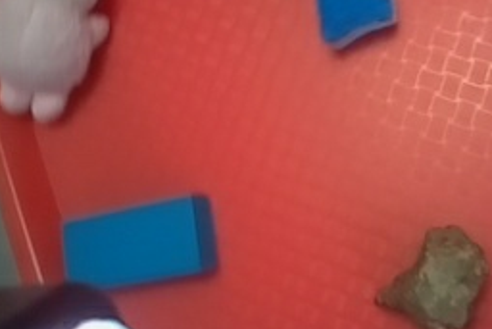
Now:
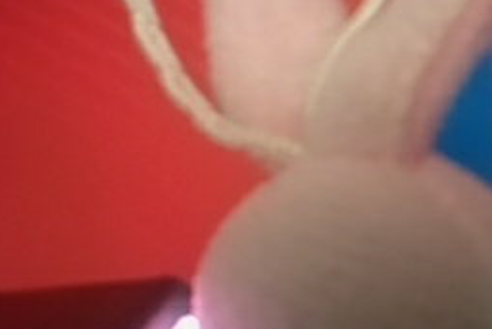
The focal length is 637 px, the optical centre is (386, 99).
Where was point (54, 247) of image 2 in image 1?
[89, 109]
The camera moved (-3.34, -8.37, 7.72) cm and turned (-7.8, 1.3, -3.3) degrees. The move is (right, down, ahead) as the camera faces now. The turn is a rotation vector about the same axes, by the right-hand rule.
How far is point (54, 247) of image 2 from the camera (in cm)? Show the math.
In image 1: (89, 109)
Lens distortion: too large to triangulate
Depth ≈ 18.6 cm
